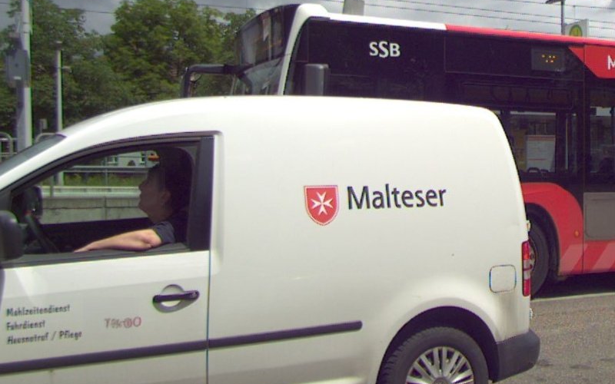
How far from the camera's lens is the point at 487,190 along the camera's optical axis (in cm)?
416

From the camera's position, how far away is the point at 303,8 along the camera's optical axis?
712 centimetres

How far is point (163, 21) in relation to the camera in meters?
56.5

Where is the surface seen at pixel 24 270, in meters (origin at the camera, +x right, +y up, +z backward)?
(-1.16, -0.31, -3.38)

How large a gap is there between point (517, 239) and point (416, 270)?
26.9 inches

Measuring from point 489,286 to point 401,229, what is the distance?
62 cm

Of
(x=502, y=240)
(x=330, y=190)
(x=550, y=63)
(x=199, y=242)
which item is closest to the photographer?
(x=199, y=242)

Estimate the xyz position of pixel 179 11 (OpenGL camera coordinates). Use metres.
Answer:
(-8.66, 11.95, -53.69)

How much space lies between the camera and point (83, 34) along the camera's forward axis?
3059cm

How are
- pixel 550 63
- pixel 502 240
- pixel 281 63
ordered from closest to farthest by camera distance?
pixel 502 240
pixel 281 63
pixel 550 63

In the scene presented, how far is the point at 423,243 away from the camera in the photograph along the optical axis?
155 inches

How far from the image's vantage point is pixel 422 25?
740 cm

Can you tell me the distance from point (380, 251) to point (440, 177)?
0.52 m

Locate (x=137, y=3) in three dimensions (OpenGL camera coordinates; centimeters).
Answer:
(-1203, 1315, -5685)

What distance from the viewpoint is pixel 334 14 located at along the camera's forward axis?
764 cm

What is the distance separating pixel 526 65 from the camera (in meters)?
7.95

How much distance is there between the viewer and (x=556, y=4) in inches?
595

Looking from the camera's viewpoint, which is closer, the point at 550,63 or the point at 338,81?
the point at 338,81

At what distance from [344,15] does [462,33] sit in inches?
48.0

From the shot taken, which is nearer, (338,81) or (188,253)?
(188,253)

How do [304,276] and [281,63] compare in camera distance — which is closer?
[304,276]

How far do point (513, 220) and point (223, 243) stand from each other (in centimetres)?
165

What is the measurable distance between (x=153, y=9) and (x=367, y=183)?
5337 centimetres
